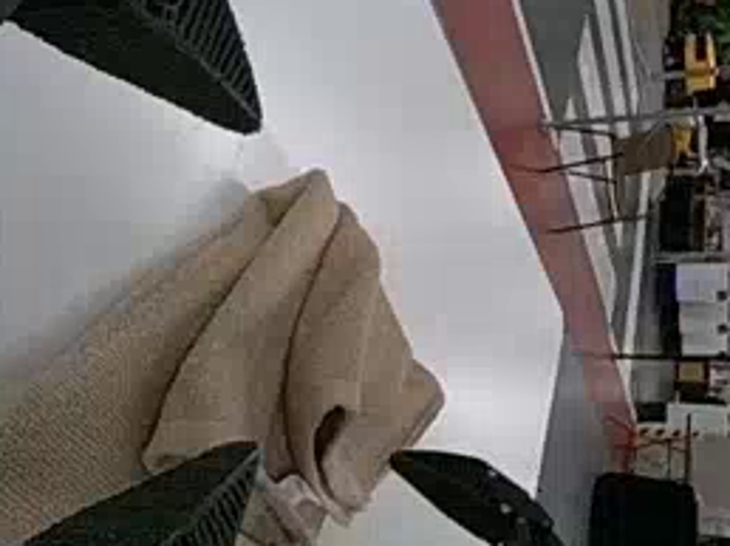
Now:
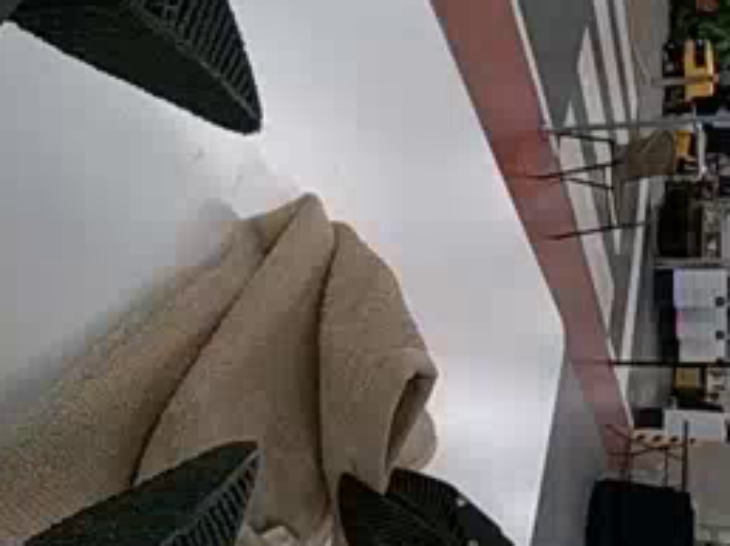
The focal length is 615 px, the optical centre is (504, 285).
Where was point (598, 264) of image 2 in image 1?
[600, 258]
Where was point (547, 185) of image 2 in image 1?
[548, 179]
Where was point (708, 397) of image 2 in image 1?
[711, 391]
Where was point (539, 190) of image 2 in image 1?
[539, 184]
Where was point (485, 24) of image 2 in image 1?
[484, 17]
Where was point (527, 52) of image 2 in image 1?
[527, 46]
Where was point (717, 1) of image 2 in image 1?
out of view
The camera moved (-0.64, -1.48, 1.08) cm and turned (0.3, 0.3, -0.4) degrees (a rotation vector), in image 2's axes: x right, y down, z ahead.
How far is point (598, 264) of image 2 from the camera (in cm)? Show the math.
Match in image 1: (600, 258)
Lens distortion: small
Without the rotation = (600, 258) rotated by (-0.3, -0.3, 0.4) degrees = (597, 262)
Parallax in y = 262 - 264 = -2 px, too small to triangulate
Depth ≈ 512.2 cm
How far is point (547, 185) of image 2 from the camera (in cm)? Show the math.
Match in image 1: (548, 179)
Lens distortion: small
Without the rotation = (548, 179) rotated by (-0.3, -0.3, 0.4) degrees = (545, 183)
Parallax in x = 545 - 547 = -2 px, too small to triangulate
Depth ≈ 380.1 cm
